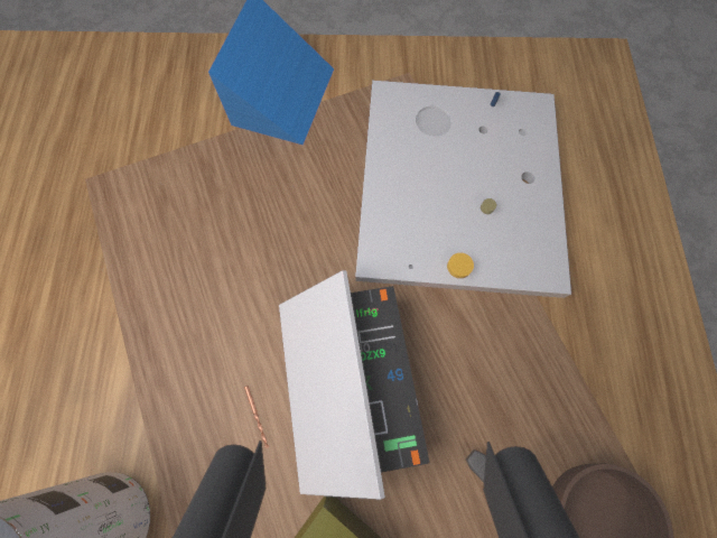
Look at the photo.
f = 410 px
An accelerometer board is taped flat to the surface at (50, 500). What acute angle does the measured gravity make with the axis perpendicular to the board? 90°
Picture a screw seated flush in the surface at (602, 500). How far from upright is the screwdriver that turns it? 0°
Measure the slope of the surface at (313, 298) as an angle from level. 50°
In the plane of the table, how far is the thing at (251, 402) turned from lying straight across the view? 66°
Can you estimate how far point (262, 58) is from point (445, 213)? 21.3 cm
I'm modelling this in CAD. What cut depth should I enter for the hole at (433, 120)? 0.4 cm
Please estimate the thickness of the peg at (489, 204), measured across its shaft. 1.2 cm
